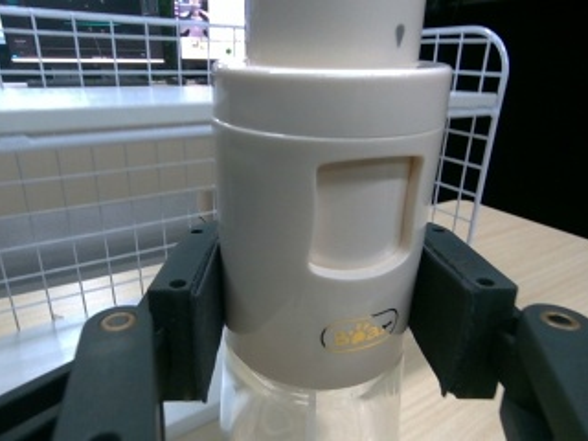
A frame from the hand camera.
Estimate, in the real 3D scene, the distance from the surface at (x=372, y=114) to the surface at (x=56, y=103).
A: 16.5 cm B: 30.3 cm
A
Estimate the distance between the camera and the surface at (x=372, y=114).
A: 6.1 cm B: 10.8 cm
A
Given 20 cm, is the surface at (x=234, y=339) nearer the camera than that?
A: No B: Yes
B
